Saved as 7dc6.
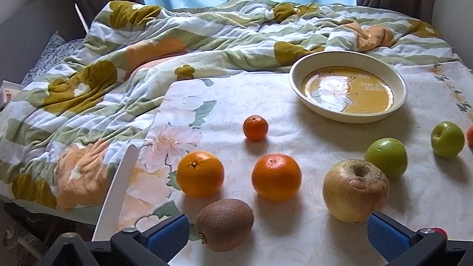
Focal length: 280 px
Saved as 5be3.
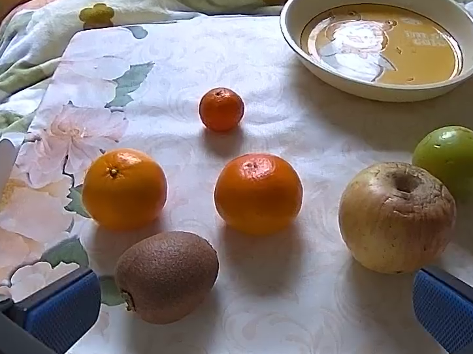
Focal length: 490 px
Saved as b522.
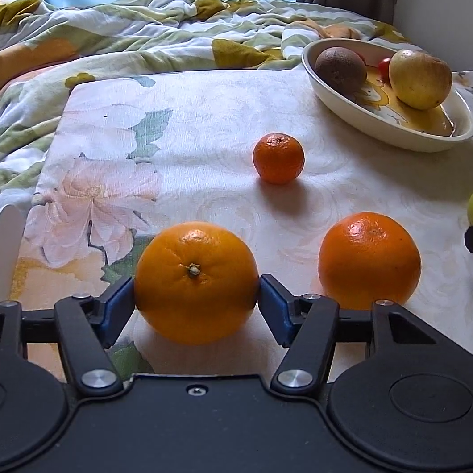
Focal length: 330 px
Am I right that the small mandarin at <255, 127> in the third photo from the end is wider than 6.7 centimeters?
No.
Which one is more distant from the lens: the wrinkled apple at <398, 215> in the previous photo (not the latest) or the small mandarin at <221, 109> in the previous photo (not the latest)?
The small mandarin.
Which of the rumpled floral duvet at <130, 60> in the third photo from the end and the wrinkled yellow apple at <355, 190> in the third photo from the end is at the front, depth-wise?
The wrinkled yellow apple.
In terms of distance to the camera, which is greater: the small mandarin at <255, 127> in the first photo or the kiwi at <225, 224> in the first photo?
The small mandarin.
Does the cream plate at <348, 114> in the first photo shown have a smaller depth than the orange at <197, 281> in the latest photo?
No.
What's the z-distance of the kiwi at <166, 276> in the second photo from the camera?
26.7 centimeters.
